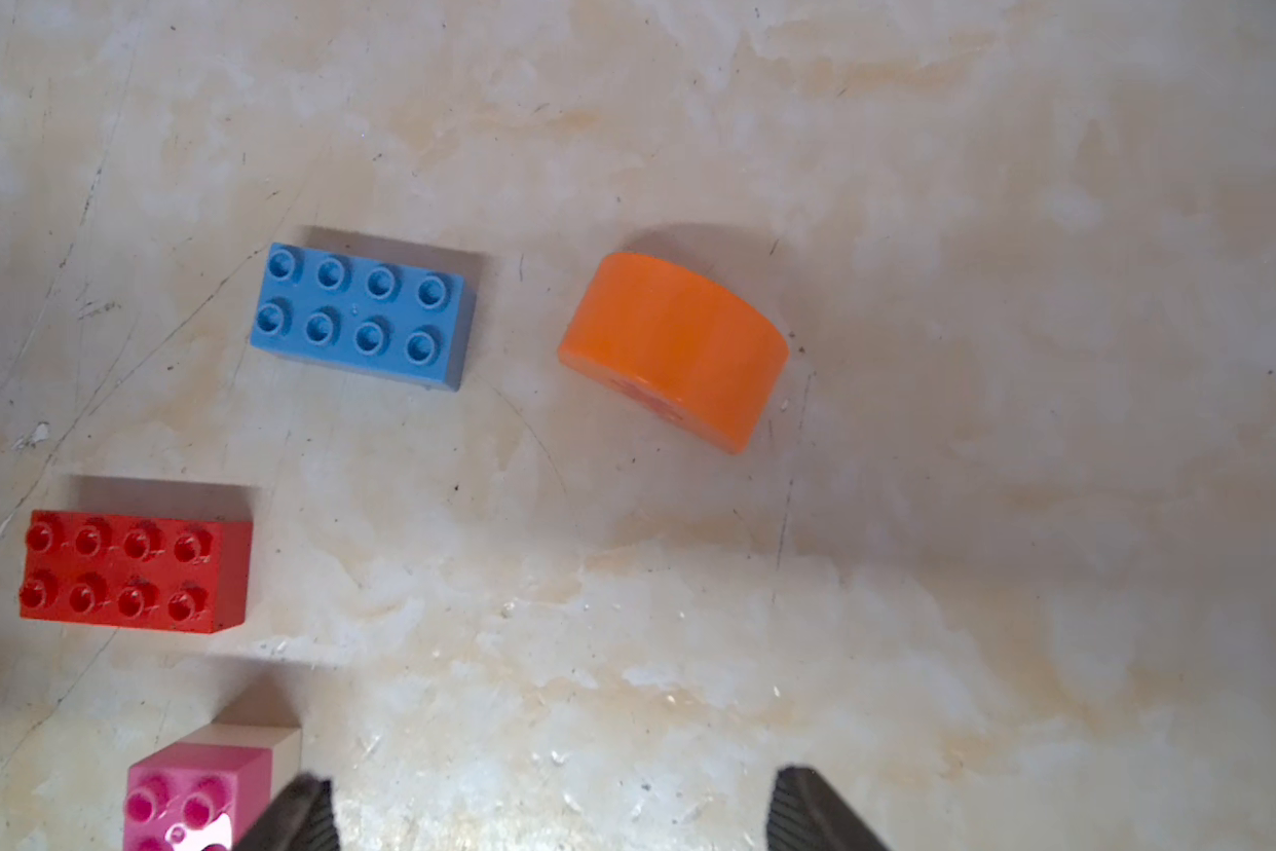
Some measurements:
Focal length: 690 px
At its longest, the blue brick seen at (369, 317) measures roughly 7 cm.
